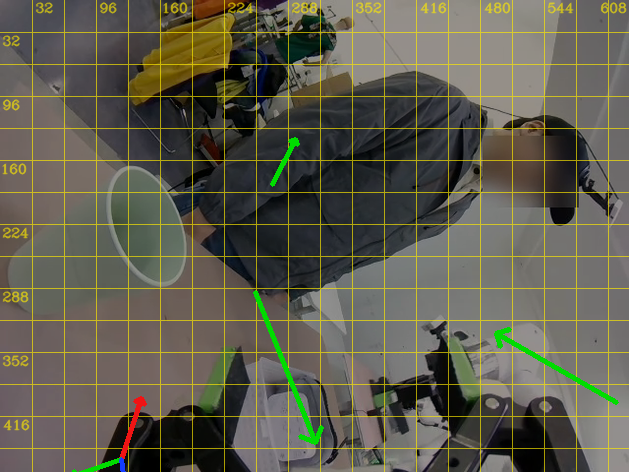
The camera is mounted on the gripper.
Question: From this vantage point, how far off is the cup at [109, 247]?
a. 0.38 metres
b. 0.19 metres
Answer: b

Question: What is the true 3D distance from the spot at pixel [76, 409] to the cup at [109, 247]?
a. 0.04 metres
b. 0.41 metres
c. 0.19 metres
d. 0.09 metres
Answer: c

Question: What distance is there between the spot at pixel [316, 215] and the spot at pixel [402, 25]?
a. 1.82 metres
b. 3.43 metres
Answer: b

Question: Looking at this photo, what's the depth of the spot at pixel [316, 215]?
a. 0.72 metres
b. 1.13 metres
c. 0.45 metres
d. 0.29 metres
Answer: a

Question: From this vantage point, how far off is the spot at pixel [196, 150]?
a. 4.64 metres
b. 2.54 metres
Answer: b

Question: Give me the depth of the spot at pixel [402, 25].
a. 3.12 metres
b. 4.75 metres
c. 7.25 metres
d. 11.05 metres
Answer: a

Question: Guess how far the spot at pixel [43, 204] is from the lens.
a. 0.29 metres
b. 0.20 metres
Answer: a

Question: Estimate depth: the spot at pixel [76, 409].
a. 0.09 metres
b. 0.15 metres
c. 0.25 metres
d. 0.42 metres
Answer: c

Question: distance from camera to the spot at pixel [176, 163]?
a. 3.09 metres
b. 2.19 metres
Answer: b

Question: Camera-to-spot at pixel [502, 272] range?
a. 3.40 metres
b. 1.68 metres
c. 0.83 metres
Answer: a

